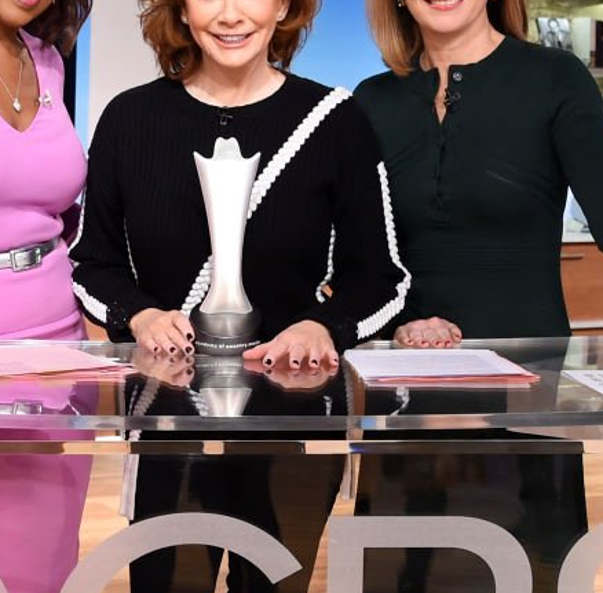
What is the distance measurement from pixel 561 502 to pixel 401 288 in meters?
0.48

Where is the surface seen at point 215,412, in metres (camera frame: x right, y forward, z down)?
(-0.09, 1.60, 0.12)

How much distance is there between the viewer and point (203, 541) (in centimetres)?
167

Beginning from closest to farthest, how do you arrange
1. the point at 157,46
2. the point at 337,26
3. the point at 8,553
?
1. the point at 8,553
2. the point at 157,46
3. the point at 337,26

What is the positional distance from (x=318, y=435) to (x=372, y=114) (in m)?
0.73

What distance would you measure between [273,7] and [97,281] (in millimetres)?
419

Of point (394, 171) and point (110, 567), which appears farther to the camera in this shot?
point (394, 171)

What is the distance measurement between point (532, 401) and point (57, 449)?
0.51 m

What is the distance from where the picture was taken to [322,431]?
62.1 inches

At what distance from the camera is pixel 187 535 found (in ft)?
5.46

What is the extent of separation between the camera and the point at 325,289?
6.94ft

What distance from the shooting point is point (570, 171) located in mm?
2145

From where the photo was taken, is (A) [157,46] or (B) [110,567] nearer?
(B) [110,567]

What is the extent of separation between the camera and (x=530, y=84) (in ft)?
7.06

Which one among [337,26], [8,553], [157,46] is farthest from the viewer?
[337,26]

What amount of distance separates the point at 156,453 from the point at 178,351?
0.33m

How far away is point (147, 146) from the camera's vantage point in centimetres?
205

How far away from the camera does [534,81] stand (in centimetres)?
215

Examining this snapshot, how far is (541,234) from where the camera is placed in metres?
2.17

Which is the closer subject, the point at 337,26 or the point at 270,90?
the point at 270,90

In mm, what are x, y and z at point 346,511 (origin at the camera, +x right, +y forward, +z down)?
(48, 1666, 231)

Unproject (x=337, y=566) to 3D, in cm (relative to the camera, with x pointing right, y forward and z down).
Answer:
(4, 167, 29)

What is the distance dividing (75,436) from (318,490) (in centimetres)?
27
